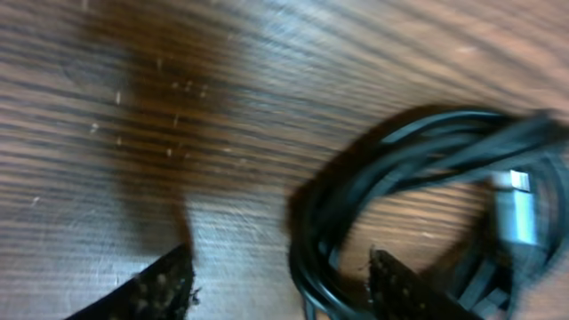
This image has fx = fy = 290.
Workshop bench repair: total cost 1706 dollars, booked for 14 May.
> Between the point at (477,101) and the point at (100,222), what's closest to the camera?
The point at (100,222).
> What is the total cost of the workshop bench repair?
The repair costs 1706 dollars in total.
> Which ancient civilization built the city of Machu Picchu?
Machu Picchu was built by the Inca.
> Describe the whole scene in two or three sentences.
A black cable with a shiny metal connector lies loosely coiled on a brown wooden surface. Light glints off the wood grain, and dark, rough-edged gripper tips show at the bottom of the view. Much of the picture is blurry.
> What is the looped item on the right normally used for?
Carrying power or data between devices
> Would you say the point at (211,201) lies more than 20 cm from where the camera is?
No.
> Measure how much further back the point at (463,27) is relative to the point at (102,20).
~2.6 cm.
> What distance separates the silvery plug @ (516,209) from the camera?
~10.7 cm.
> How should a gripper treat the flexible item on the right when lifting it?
Grip it gently and avoid kinking it or pulling it hard.
